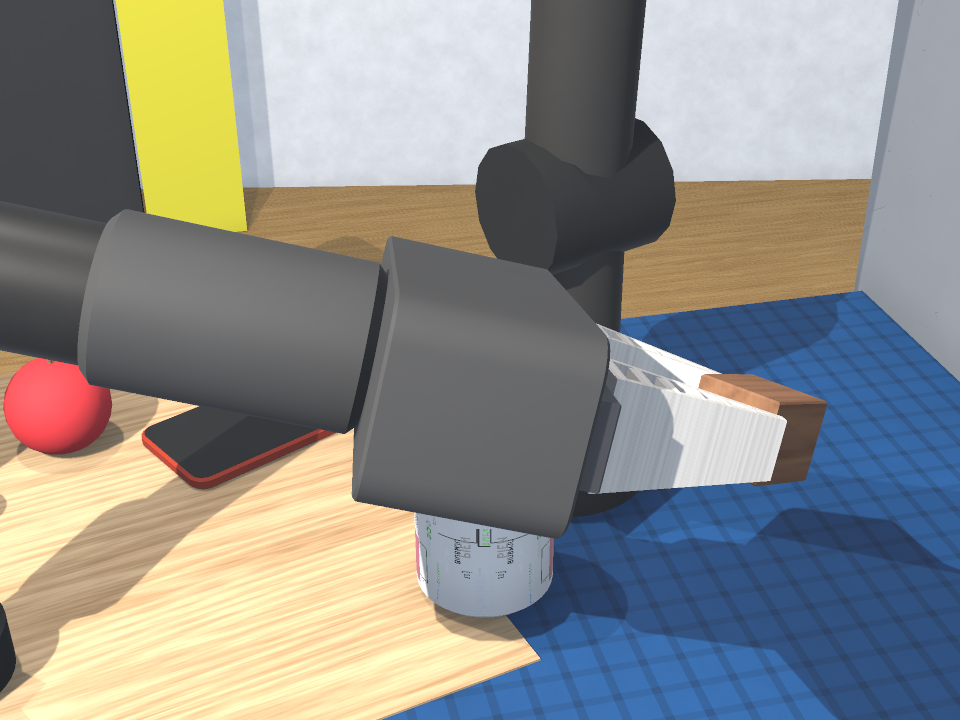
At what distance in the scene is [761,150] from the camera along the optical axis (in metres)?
3.198

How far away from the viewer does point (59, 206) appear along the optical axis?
9.494 ft

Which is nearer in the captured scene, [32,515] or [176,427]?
[32,515]

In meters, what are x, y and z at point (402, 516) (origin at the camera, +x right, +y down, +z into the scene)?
(-0.045, 0.090, 0.754)

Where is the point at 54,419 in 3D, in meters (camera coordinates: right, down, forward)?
(-0.254, 0.035, 0.777)

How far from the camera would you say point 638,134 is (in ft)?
2.261

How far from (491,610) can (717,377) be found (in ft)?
1.052

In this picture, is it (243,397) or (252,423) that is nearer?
(243,397)

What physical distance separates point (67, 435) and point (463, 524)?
0.922 feet

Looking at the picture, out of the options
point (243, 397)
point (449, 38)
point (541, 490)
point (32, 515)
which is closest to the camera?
point (541, 490)

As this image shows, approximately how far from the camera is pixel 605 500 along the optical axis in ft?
2.455

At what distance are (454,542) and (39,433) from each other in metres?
0.287

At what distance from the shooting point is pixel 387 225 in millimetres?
3017

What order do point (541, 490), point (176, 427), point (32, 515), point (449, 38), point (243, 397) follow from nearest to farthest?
point (541, 490), point (243, 397), point (32, 515), point (176, 427), point (449, 38)

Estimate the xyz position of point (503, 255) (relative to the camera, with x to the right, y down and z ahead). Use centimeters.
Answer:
(1.3, -5.6, 70.3)

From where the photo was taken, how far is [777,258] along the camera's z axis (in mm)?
2851

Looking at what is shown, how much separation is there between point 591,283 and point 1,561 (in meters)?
0.359

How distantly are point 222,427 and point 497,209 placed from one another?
0.246 metres

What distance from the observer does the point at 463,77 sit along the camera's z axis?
10.143ft

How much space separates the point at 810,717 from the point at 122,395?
492 mm

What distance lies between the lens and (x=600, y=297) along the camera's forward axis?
70.5 cm

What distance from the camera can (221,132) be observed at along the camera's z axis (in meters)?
2.861

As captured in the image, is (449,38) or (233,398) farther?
(449,38)
